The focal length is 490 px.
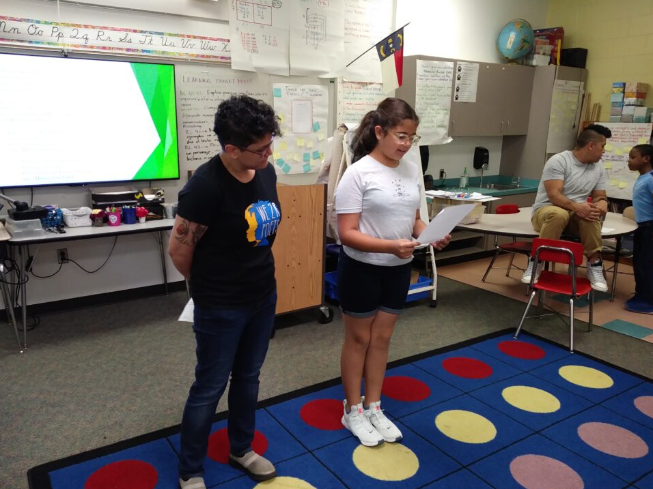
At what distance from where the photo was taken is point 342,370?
215 centimetres

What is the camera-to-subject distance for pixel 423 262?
15.7ft

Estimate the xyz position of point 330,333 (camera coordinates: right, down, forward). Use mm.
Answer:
(29, 598, 3244)

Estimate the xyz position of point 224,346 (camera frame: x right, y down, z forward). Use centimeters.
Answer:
(-33, 33, 155)

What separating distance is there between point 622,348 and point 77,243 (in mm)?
3778

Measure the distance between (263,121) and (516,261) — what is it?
170 inches

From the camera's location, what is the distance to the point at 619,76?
5.30 metres

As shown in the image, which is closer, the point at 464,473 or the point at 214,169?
the point at 214,169

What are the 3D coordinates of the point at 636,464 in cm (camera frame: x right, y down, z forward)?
(128, 91, 201)

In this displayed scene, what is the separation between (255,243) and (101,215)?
2.05 m

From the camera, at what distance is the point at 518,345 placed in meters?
3.12

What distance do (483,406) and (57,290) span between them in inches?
117

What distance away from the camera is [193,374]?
2.69 m

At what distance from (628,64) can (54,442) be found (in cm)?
605

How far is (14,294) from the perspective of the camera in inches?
129

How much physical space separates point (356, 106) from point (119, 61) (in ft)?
6.83

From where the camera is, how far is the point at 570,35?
18.6 ft

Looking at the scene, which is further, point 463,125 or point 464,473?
point 463,125

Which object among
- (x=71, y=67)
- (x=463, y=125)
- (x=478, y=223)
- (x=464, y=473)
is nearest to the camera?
(x=464, y=473)

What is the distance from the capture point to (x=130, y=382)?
260 centimetres

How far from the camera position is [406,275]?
2.01m

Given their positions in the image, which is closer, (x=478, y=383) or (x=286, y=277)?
(x=478, y=383)

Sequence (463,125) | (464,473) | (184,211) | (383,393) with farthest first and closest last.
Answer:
(463,125)
(383,393)
(464,473)
(184,211)
